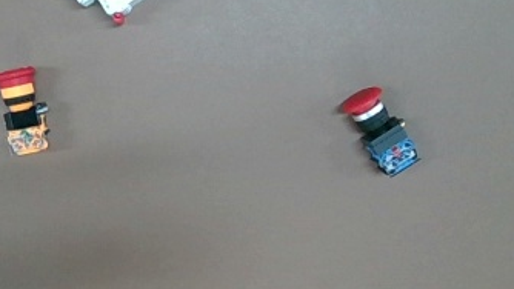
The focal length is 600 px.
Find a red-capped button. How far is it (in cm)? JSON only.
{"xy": [360, 102], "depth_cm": 53.0}
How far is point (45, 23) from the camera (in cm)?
54.8
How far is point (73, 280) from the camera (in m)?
0.588
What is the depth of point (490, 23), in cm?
54.2
